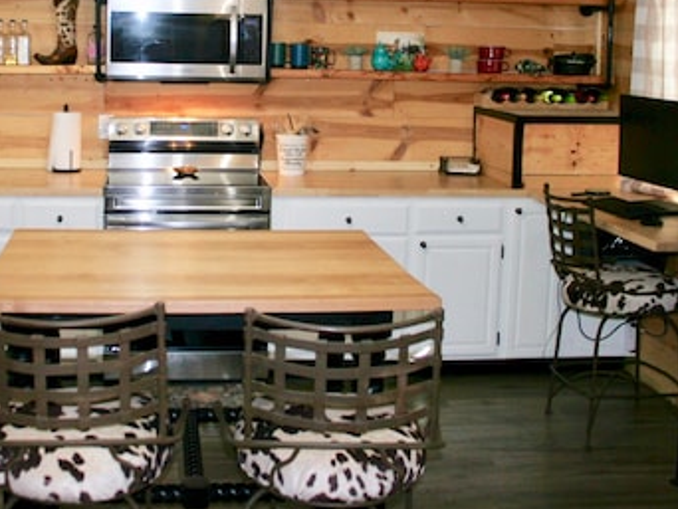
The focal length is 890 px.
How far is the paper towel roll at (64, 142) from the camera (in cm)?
439.5
